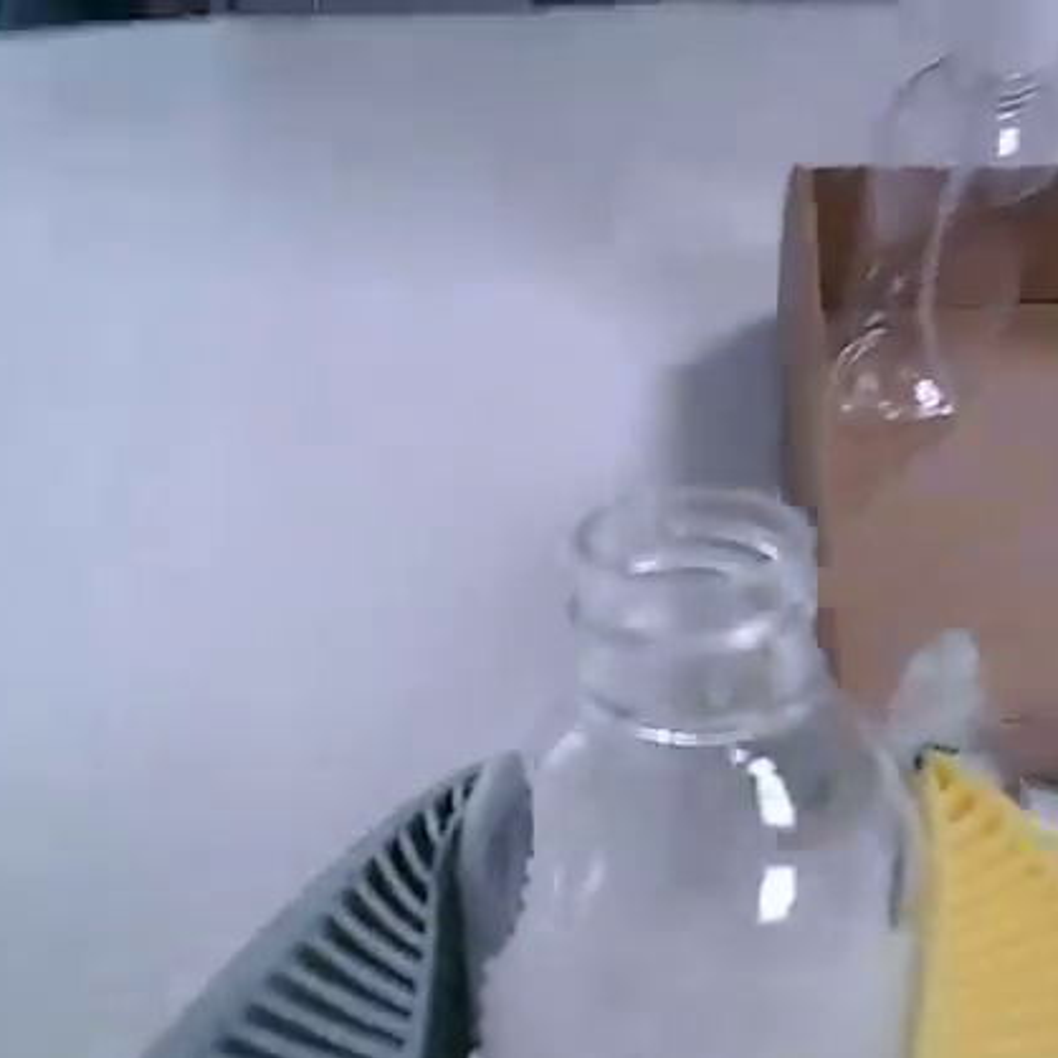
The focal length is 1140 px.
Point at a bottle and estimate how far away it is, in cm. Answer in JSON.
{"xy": [692, 1023], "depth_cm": 12.1}
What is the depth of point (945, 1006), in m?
0.11
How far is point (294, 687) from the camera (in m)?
0.29
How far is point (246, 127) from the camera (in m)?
0.40
